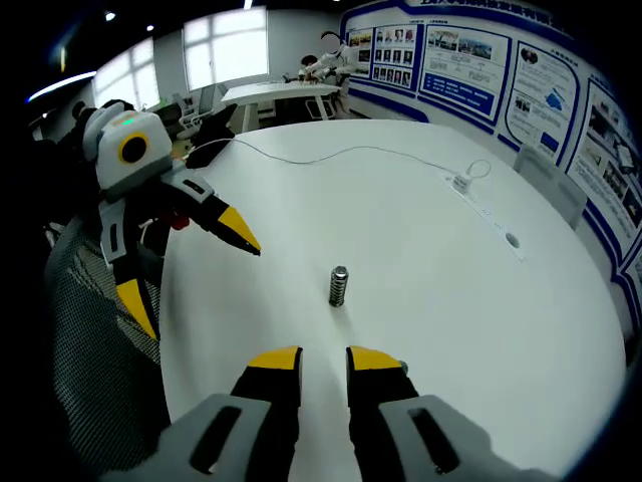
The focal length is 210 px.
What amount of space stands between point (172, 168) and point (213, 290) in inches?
5.87

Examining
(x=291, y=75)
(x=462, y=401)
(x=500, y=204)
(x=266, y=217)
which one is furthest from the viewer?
(x=291, y=75)

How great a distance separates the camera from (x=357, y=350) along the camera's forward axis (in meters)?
0.100

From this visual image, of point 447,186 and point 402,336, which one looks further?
point 447,186

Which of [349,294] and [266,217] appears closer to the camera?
[349,294]

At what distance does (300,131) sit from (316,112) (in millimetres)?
1754

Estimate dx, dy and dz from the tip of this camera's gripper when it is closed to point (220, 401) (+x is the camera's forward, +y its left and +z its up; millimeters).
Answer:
(-78, 37, 13)

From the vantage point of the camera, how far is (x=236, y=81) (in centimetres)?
281.6

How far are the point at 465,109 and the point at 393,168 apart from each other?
210.7 cm

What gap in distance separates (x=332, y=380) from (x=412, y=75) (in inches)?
123.04

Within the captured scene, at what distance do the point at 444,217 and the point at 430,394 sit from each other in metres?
0.287

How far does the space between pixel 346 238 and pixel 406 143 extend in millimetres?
476

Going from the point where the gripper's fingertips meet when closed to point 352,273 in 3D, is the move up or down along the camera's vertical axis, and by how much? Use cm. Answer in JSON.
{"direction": "up", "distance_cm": 3.0}

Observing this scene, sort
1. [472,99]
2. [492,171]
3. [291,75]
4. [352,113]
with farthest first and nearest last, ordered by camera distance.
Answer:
1. [352,113]
2. [291,75]
3. [472,99]
4. [492,171]

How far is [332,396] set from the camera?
0.521ft

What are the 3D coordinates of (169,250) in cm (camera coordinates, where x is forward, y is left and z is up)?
(26.6, 24.4, -0.5)

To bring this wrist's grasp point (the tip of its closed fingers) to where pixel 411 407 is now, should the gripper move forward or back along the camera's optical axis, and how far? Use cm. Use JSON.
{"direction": "back", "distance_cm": 7.7}

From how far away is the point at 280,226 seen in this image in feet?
0.992

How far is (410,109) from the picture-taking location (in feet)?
7.345

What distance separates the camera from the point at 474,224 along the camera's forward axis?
324mm

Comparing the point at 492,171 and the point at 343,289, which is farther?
the point at 492,171

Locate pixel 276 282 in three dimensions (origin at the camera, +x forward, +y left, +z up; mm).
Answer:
(240, 56, -41)

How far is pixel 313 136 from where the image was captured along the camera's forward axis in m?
0.558

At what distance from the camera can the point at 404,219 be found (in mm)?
320

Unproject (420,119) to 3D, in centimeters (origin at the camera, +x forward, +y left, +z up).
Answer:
(216.1, -123.7, 163.8)

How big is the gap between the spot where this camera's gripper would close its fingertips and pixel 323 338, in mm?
79

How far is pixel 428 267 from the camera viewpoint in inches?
10.17
